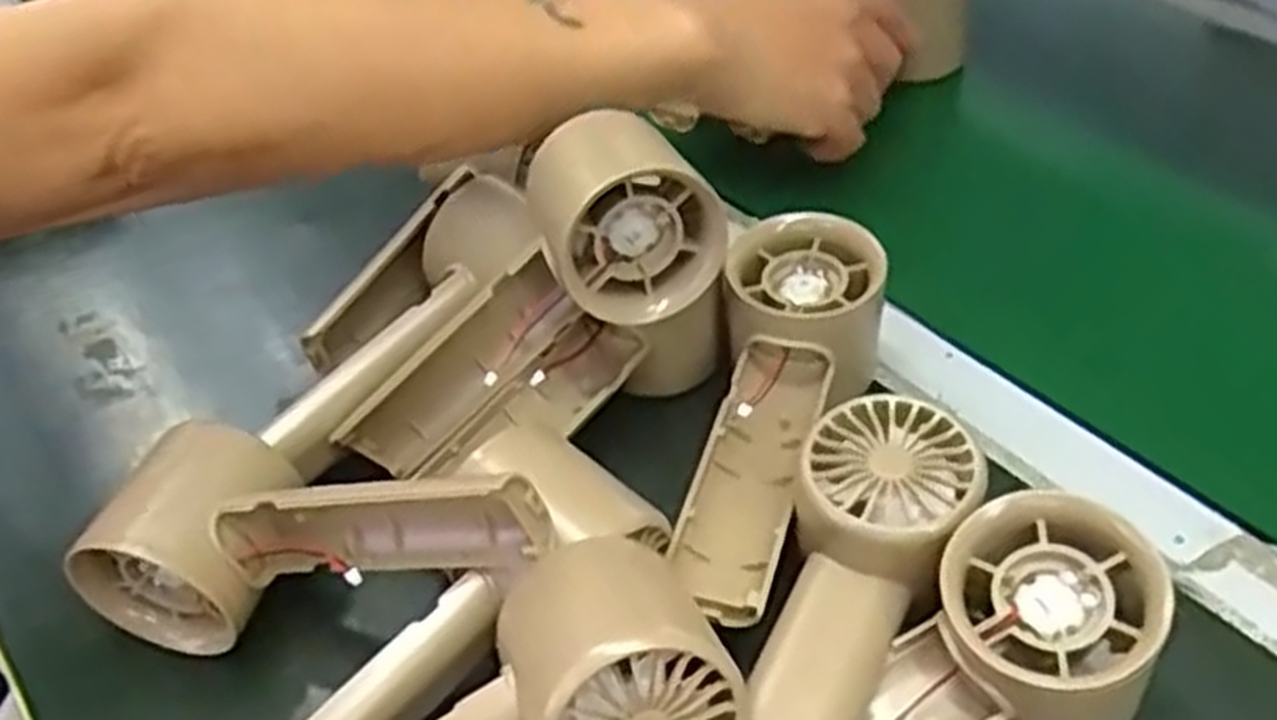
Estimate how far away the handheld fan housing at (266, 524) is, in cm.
34.7
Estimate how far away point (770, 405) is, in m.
0.360
